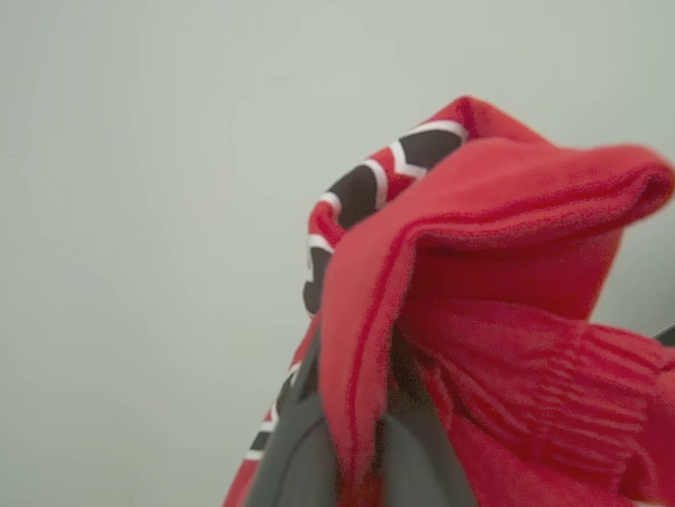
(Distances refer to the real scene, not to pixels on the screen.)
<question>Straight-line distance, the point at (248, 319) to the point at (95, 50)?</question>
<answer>approx. 32.8 cm</answer>
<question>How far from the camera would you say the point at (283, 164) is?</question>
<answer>approx. 58.3 cm</answer>
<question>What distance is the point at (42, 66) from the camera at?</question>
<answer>approx. 50.9 cm</answer>
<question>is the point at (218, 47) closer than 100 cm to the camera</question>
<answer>yes</answer>
